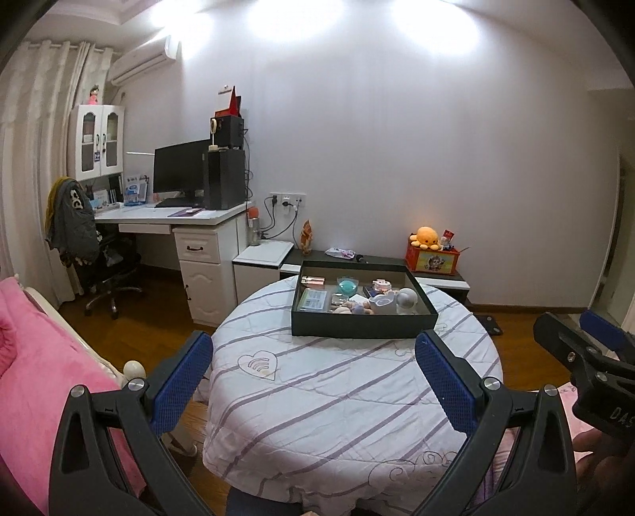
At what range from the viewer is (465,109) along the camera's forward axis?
118.8 cm

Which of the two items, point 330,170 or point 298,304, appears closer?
point 298,304

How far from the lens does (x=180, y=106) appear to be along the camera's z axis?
1462 mm

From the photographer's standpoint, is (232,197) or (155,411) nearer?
(155,411)

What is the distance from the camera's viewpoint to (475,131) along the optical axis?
1233 mm

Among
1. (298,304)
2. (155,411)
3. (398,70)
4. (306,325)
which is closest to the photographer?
(155,411)

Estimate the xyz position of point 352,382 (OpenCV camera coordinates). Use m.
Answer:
(0.061, 0.183, 0.333)

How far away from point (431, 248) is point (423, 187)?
42.6 cm

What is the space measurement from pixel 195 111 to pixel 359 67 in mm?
1245

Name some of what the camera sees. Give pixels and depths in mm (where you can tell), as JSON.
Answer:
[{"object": "white cup", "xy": [384, 304], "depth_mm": 453}, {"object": "dark tray", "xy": [363, 326], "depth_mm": 421}, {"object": "flat clear case", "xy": [316, 300]}, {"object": "round desk", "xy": [318, 397], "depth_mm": 307}, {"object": "grey ball", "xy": [407, 299], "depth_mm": 463}, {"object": "pink box", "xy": [314, 280], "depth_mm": 561}]

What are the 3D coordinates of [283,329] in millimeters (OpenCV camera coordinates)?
(-53, 129, 449)

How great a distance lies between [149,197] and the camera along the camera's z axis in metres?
1.763

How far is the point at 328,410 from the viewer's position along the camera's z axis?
285 millimetres

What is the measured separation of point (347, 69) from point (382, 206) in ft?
3.223

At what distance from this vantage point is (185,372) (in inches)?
3.16

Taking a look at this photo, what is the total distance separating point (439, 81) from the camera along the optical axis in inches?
45.37

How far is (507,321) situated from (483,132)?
151.1 centimetres

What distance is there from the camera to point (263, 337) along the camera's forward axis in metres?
0.420
